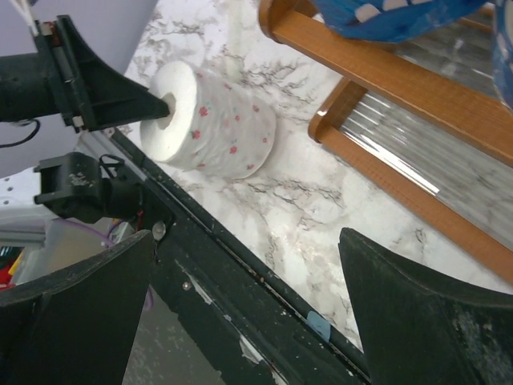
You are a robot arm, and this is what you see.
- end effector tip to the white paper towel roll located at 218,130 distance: 18.6 centimeters
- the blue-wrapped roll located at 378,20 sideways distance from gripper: 6.5 centimeters right
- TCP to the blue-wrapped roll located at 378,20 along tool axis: 8.1 centimeters
